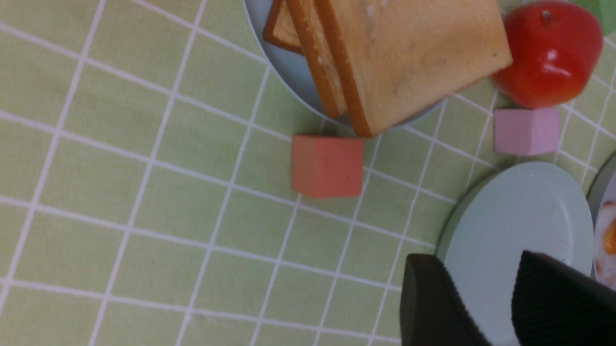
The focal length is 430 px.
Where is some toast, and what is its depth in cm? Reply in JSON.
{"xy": [416, 47], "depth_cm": 23.6}
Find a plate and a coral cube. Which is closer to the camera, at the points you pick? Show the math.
Plate: pixel (522, 213), depth ≈ 39.0 cm
Coral cube: pixel (328, 156), depth ≈ 25.7 cm
Compare the depths: 25.7 < 39.0
Answer: coral cube
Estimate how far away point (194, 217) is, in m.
0.259
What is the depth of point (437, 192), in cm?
34.4
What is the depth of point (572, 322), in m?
0.095
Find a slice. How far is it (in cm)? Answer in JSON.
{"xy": [279, 30], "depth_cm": 25.1}
